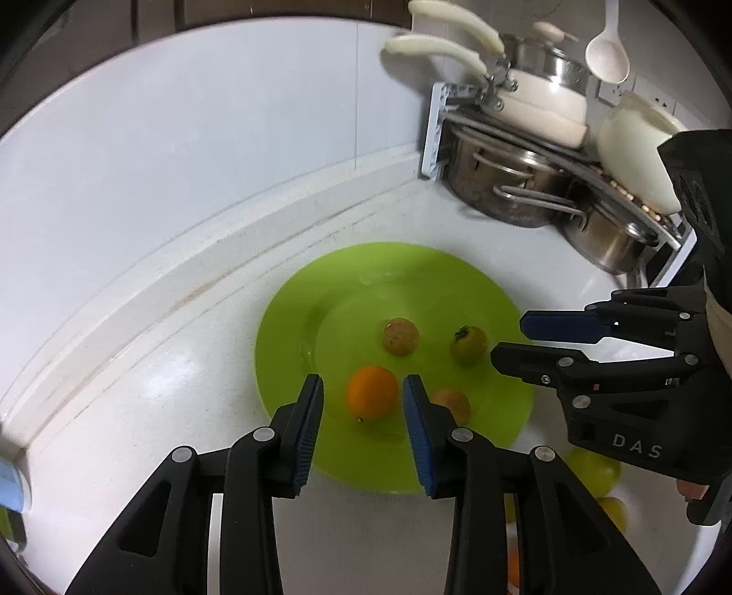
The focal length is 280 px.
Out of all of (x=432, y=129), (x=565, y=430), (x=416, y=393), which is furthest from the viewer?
(x=432, y=129)

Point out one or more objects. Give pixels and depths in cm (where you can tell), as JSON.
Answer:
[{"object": "green plate", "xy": [366, 270], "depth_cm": 26.2}, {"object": "small orange-brown fruit", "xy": [453, 404]}, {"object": "dark calyx", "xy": [461, 332], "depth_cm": 20.3}, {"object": "brownish round fruit", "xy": [400, 337], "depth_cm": 19.9}]

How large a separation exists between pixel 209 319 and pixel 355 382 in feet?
0.521

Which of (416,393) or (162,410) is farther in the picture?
(162,410)

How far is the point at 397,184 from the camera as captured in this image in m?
0.394

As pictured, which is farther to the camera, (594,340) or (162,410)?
(162,410)

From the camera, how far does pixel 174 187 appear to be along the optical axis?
188mm

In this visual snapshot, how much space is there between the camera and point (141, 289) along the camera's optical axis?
0.665 ft

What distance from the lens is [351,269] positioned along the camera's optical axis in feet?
0.851

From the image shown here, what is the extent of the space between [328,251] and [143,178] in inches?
8.06

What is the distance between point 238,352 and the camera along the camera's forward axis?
0.712 feet

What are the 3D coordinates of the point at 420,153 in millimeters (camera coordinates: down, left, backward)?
(-250, -92, -390)

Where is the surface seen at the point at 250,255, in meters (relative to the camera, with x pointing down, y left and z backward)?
(-0.059, 0.122, -0.282)

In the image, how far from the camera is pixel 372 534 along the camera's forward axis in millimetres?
136

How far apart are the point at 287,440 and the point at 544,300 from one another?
293 millimetres

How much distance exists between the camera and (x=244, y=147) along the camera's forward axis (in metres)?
0.216

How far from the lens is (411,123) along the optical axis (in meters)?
0.351

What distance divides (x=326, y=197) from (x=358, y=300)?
148 millimetres
